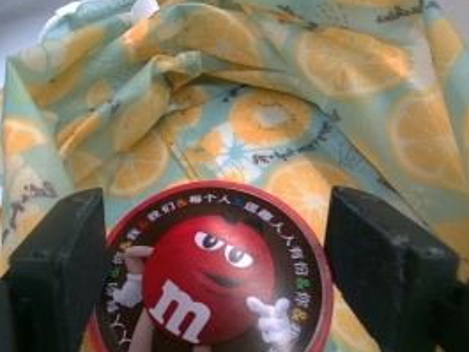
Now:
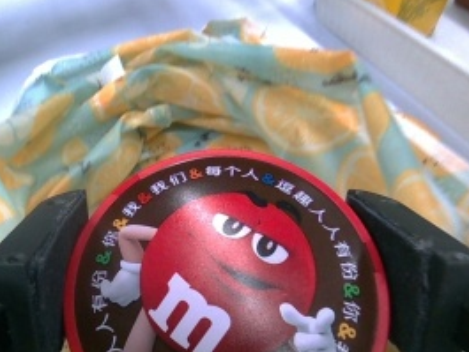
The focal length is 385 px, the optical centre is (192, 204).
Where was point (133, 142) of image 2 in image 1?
[161, 89]
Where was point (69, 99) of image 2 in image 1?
[101, 34]
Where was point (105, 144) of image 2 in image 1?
[135, 84]
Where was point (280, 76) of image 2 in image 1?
[328, 15]
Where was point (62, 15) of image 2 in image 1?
out of view
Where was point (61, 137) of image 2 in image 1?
[87, 76]
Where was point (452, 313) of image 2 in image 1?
on the gripper
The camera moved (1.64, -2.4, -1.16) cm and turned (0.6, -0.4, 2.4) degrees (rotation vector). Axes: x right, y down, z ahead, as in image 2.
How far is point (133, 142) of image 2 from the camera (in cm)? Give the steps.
Same point in image 1: (161, 89)
Lens distortion: small
Corrected for the turn = (161, 89) rotated by (-0.6, 0.4, -2.4) degrees = (159, 95)
Disparity in y = 95 - 142 = -47 px
Pixels from centre = 95 - 204 = -109 px
Depth = (focal length * move down - pixels from centre * move ahead) / disparity = (385 * (-2.4) - (-109) * (-1.16)) / (-47) = (-924 - 126.44) / (-47) = -1050.44 / (-47) = 22.3 cm
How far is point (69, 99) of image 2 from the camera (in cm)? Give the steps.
Same point in image 1: (101, 34)
Lens distortion: small
Corrected for the turn = (101, 34) rotated by (-0.6, 0.4, -2.4) degrees = (97, 43)
Disparity in y = 43 - 99 = -56 px
Pixels from centre = 43 - 204 = -161 px
Depth = (focal length * move down - pixels from centre * move ahead) / disparity = (385 * (-2.4) - (-161) * (-1.16)) / (-56) = (-924 - 186.76) / (-56) = -1110.76 / (-56) = 19.8 cm
